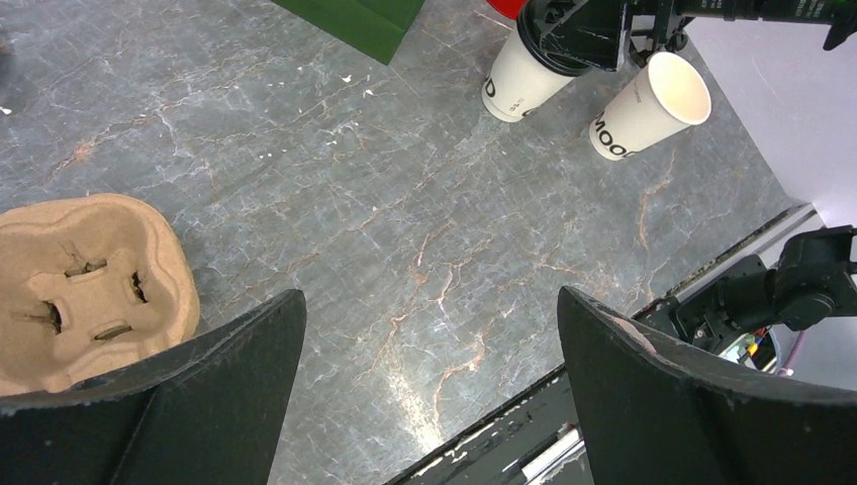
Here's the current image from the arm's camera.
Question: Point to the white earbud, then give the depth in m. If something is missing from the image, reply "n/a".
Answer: n/a

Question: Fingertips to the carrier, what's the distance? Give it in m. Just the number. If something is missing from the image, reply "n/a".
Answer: 0.262

